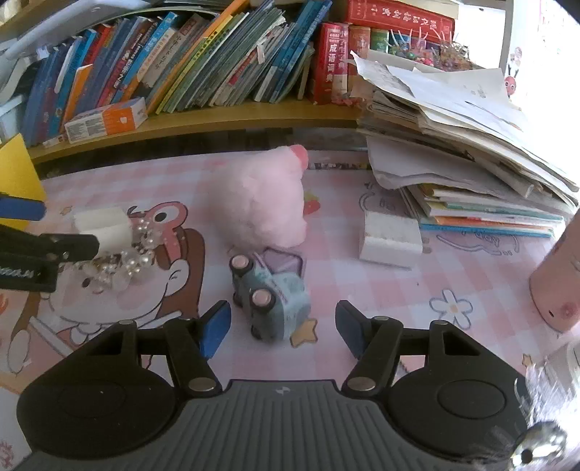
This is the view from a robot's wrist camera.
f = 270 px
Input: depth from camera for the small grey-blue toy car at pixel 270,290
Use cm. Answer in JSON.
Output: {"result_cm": 15.2}
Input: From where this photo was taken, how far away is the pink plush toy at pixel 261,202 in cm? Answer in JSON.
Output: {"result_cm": 18.1}
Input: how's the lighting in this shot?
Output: soft daylight, bright at the right
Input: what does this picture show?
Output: a black gripper reaching over a patterned pink cloth with a few small objects on it, in front of a shelf of books and a pile of papers.
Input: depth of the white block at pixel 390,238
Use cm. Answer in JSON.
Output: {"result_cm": 20.4}
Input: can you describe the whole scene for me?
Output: a pale pink cloth with cartoon and flower prints covers a surface where a small grey-blue object, a pink plush-looking thing and some whitish blocks are sitting. behind them is a wooden shelf packed with books, with loose papers stacked on the right. black gripper parts stick into view along the bottom and at the left edge.
